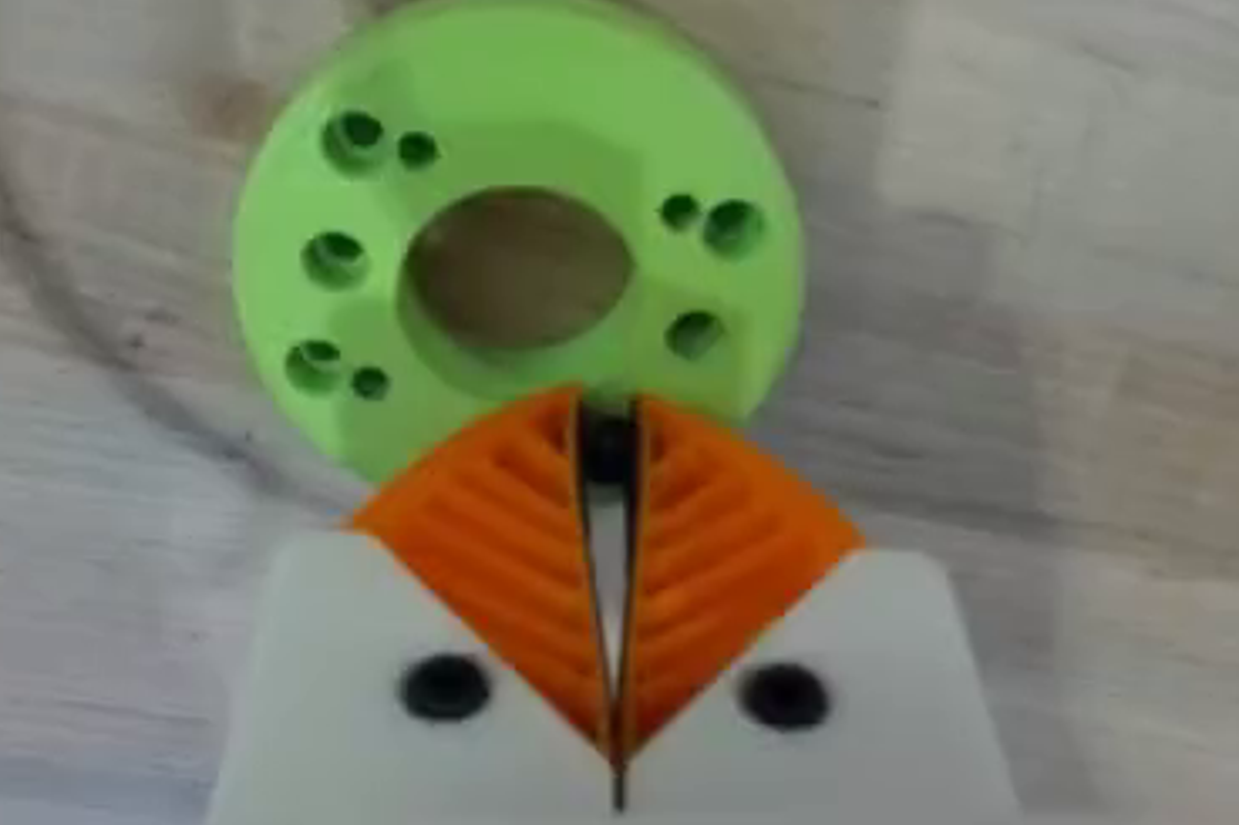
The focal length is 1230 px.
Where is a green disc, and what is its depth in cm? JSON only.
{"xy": [513, 85], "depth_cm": 17.5}
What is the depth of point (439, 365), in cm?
20.1
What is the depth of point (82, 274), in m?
0.208
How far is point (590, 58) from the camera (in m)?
0.174
